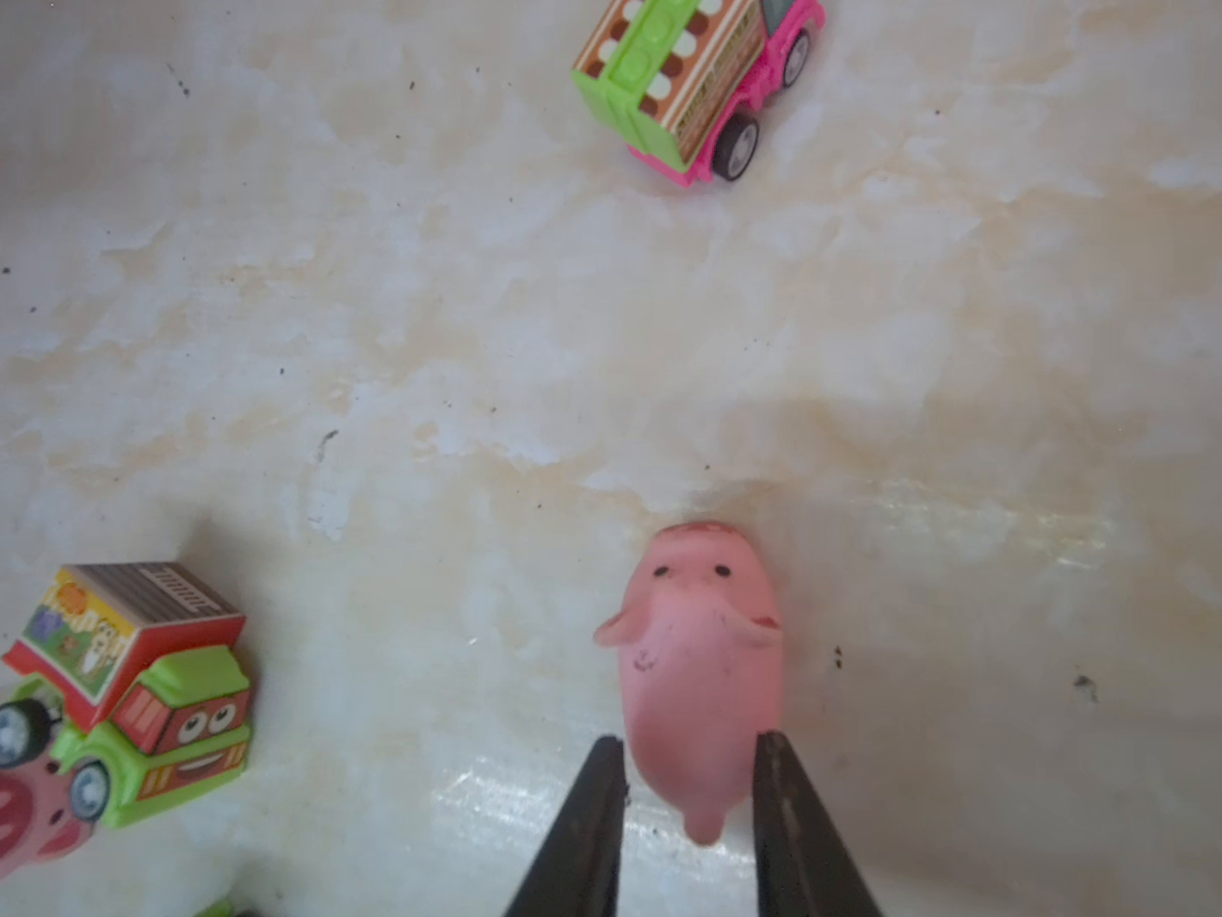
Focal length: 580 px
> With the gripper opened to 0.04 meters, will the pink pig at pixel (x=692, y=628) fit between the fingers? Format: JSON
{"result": true}
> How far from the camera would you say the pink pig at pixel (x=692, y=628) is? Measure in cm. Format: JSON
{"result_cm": 9.8}
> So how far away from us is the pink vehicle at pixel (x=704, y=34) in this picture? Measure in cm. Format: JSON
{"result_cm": 10.3}
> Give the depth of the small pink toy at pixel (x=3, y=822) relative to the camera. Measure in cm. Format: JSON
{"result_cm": 13.3}
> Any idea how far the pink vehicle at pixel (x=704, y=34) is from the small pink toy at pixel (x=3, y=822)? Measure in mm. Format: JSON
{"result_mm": 222}
